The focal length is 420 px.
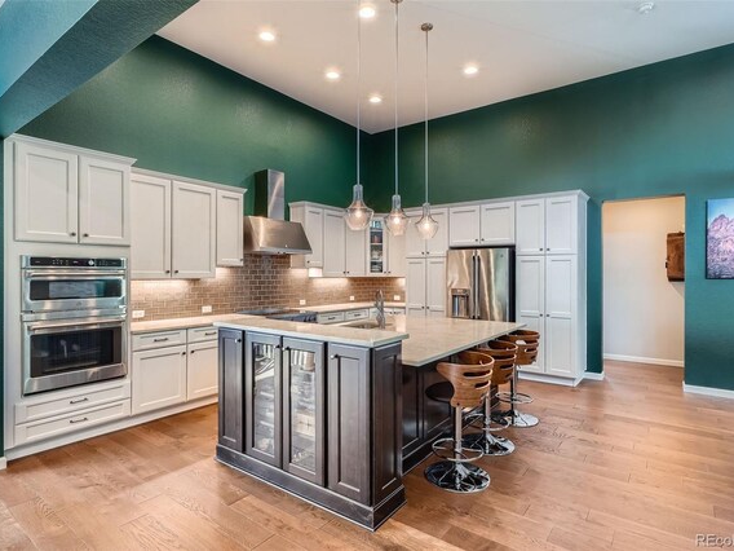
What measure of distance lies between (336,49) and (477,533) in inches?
192

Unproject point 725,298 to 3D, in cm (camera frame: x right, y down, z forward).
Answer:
(421, 27, 491)

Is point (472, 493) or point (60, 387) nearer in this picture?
point (472, 493)

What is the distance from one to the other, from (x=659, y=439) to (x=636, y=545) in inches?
70.9

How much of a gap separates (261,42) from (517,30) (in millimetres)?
2800

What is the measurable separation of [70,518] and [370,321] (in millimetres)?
2728

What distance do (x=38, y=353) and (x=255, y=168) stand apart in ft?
11.0

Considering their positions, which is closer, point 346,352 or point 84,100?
point 346,352

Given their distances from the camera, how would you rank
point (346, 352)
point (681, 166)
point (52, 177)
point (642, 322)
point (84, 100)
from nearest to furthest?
point (346, 352) → point (52, 177) → point (84, 100) → point (681, 166) → point (642, 322)

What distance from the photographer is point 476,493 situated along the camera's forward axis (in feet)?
9.11

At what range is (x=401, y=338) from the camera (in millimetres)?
2583

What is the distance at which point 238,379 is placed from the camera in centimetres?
312

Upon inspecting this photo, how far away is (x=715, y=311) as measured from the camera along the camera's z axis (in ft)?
16.3

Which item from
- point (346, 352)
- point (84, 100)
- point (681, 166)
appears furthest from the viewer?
point (681, 166)

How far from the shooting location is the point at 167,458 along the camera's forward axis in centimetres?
329

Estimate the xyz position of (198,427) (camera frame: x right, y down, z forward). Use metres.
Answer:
(-1.62, 1.46, 3.99)

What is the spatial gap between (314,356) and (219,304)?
118 inches

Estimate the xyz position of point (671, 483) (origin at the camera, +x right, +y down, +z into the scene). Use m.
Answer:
(2.11, 1.44, 2.89)

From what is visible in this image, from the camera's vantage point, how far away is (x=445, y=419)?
11.9ft

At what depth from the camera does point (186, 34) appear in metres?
4.54

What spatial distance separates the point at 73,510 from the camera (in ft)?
8.47

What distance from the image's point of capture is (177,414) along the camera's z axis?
4337 mm
